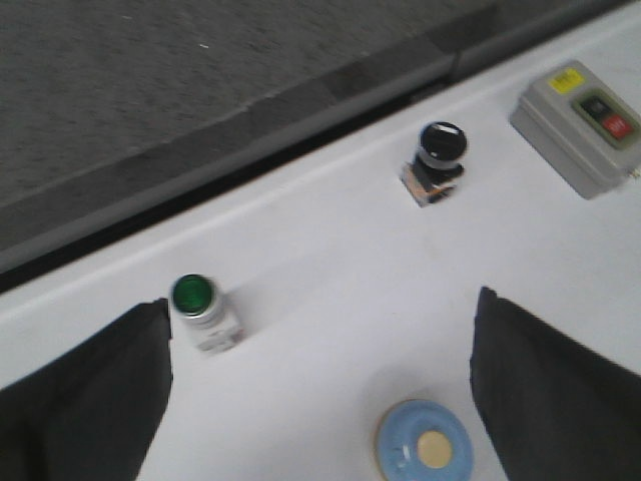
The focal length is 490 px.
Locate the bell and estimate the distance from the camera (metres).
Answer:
(425, 445), 0.280 metres

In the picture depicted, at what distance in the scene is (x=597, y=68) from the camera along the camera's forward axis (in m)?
0.486

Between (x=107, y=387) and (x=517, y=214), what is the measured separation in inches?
14.83

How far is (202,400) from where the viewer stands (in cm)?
32.2

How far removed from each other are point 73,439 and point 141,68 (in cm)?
30.4

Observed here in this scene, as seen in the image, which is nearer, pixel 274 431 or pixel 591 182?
pixel 274 431

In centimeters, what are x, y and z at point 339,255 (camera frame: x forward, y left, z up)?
(37.6, -1.3, -2.8)

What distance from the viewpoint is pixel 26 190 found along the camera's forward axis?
0.281 meters

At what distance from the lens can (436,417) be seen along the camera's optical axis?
295mm

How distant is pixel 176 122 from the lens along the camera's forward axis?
1.018 feet

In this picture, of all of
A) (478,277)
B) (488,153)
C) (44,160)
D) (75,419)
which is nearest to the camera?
(75,419)

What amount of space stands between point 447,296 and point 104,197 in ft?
0.809

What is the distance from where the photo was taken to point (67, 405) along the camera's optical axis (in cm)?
6.9

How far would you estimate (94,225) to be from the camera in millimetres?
351

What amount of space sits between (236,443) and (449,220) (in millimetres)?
225

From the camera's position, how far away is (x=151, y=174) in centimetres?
32.0

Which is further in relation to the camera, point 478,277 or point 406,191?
point 406,191

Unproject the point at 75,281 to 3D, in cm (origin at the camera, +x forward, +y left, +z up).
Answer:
(35.5, 17.6, -4.5)
